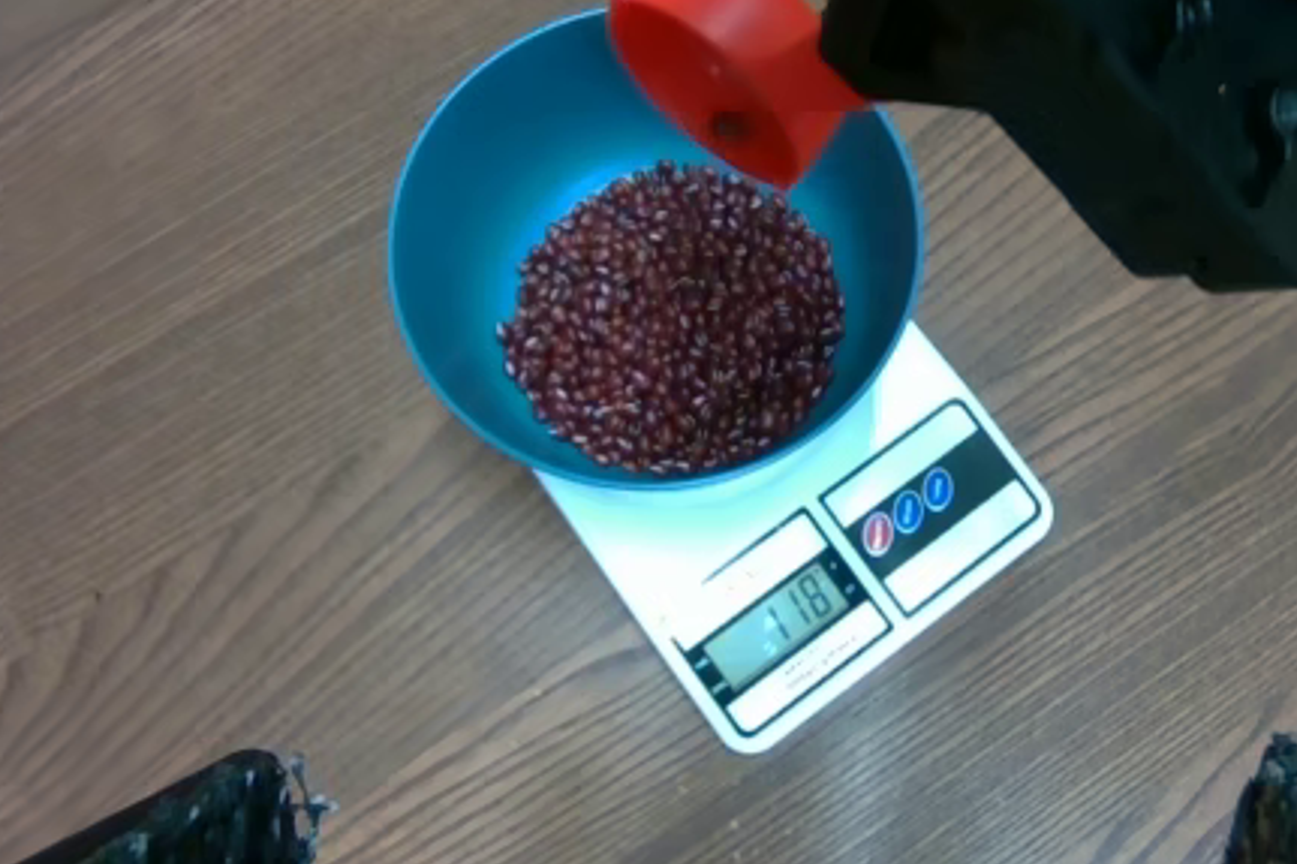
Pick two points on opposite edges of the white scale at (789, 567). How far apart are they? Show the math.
Real span ≈ 15.0 cm
Edges: (641, 622), (970, 394)
Span in the image = √((970 − 641)² + (622 − 394)²) = 400 px
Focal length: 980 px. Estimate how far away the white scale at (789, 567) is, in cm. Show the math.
Distance = focal length × real span / span in the image = 980 × 15.0 / 400 = 36.8 cm
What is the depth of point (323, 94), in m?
0.433
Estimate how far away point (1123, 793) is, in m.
0.359
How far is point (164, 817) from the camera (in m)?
0.077
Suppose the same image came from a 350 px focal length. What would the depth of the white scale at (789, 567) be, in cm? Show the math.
Distance = focal length × real span / span in the image = 350 × 15.0 / 400 = 13.1 cm
